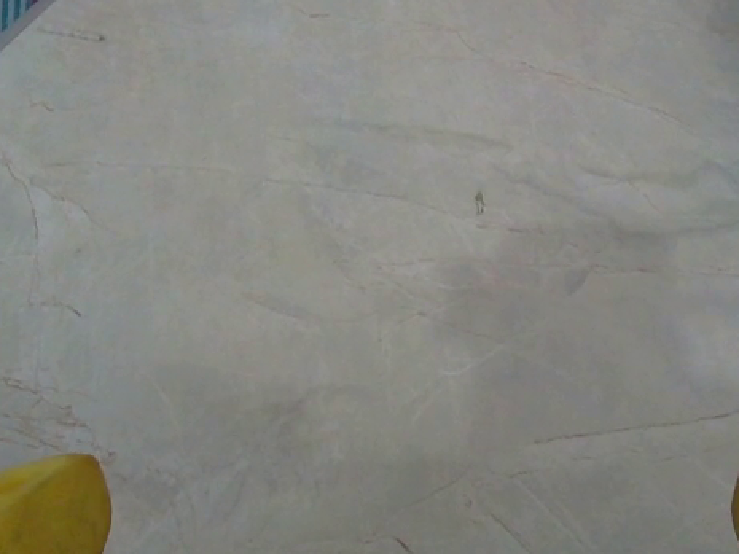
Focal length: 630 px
Prompt: Which has the larger depth value, the spot at (150, 199) or the spot at (437, 331)?
Response: spot at (150, 199)

Prompt: Give the 3D distance separating the spot at (634, 287) and the spot at (29, 419). Answer in millimetres. Just the number.
Response: 170

Prompt: Give an estimate of the distance between the spot at (54, 257) and the spot at (656, 355). Answer in millimetres. Just the number.
Response: 185

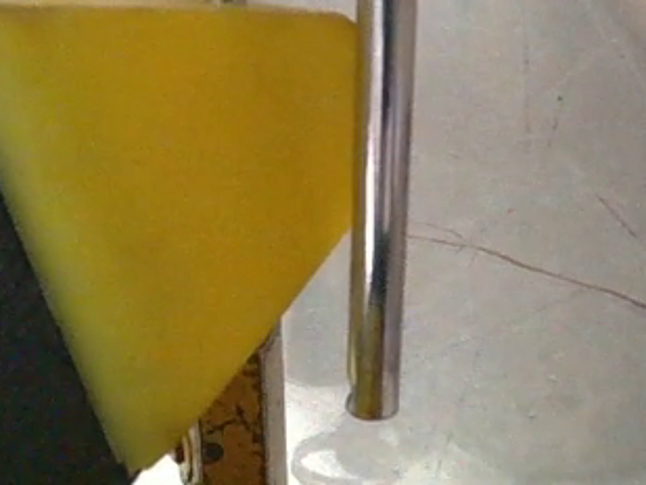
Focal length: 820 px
Prompt: Give the 3D distance separating the spot at (538, 310) and the spot at (425, 276). Answer in millimetres. Just the number.
Response: 15

Prompt: Give an estimate of the distance between the spot at (239, 38) and the spot at (452, 377). Answer in millimetres. Just the number.
Response: 66

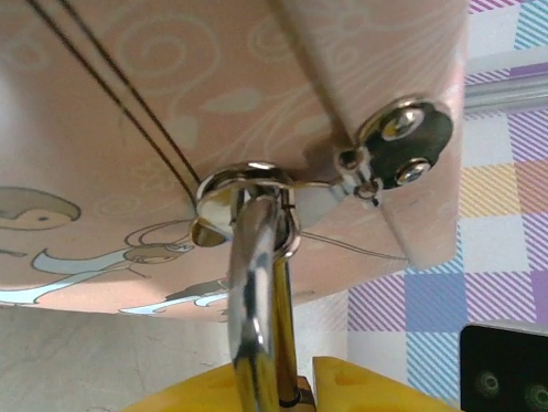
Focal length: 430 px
Prompt: Give the 3D distance separating the spot at (520, 256) and the spot at (329, 191). Answer in millimetres. Just the number.
Response: 658

Prompt: Give an estimate of the distance between the spot at (150, 181) and the spot at (227, 203). Answer in millimetres. Just the number.
Response: 12

